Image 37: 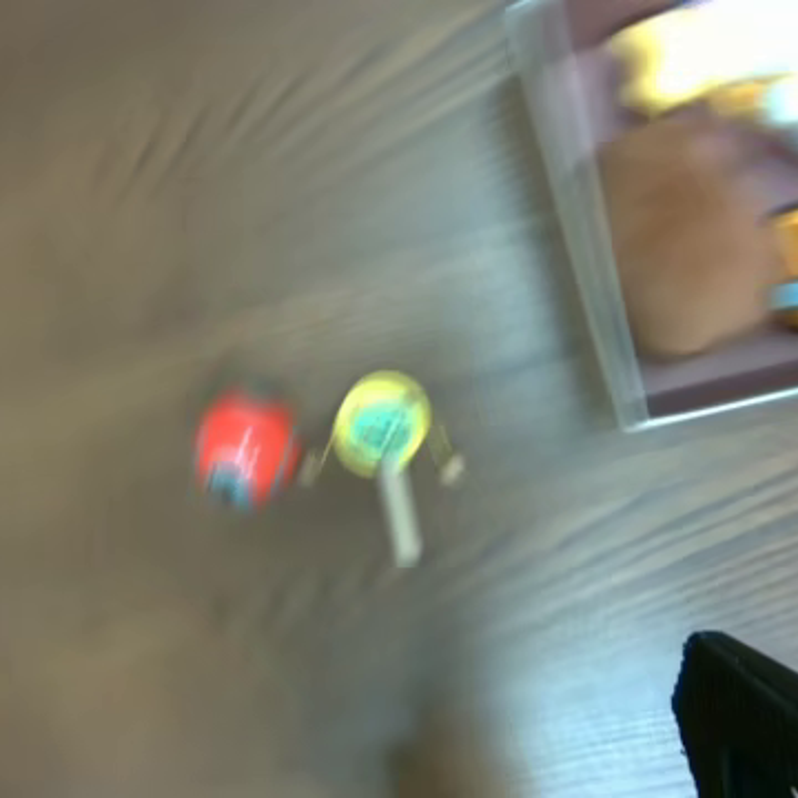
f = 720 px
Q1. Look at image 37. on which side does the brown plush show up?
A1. right

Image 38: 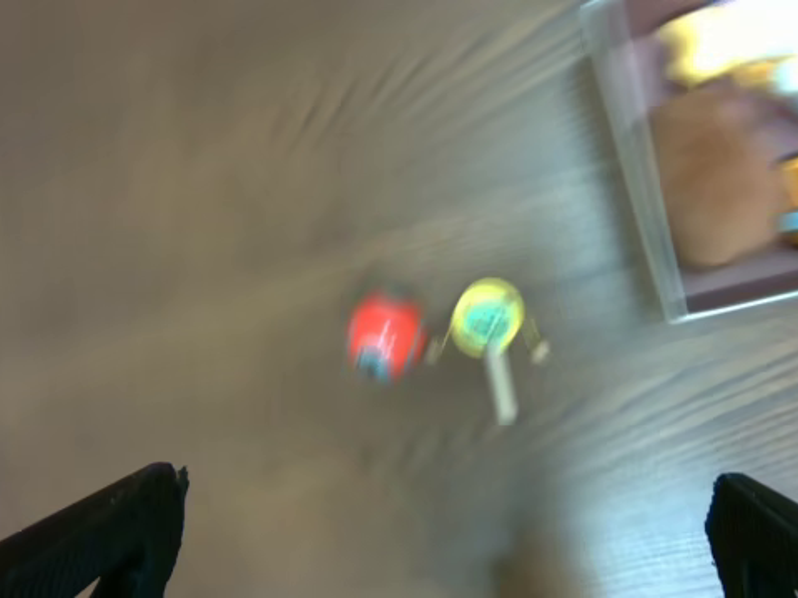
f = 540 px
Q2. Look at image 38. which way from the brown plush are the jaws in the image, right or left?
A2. left

